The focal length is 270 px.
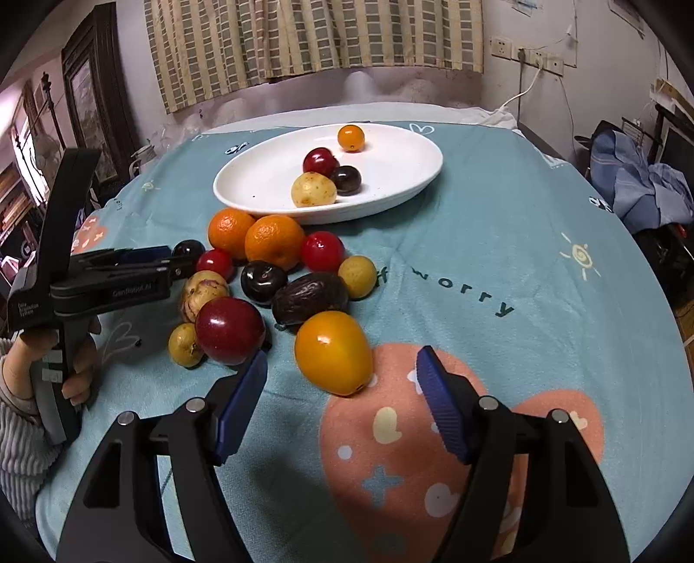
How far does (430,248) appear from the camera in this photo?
0.634 feet

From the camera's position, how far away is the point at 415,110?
1.538 feet

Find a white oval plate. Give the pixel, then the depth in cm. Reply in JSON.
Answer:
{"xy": [404, 173], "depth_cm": 27.5}

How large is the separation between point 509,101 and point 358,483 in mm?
1156

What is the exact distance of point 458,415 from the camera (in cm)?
6.8

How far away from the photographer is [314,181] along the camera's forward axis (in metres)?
0.211

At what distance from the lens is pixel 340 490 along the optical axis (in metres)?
0.093

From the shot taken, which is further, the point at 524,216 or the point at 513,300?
the point at 524,216

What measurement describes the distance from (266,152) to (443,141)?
0.838 ft

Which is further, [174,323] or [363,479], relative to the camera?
[174,323]

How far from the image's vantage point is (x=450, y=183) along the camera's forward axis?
252mm

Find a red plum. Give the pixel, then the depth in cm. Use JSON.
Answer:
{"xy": [230, 331], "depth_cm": 13.0}

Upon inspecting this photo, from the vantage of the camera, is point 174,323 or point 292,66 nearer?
point 174,323

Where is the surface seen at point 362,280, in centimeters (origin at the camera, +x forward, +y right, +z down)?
(16.5, 1.2, -0.2)

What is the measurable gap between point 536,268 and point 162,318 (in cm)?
29.0

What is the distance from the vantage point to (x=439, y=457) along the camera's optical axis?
9.8 cm

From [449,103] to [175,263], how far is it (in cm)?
113.0

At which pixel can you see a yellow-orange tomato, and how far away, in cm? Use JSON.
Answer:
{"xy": [333, 351], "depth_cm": 11.6}

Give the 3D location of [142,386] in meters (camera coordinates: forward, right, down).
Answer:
(0.136, -0.141, 0.073)

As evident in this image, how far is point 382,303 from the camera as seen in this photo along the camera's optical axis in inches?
6.55
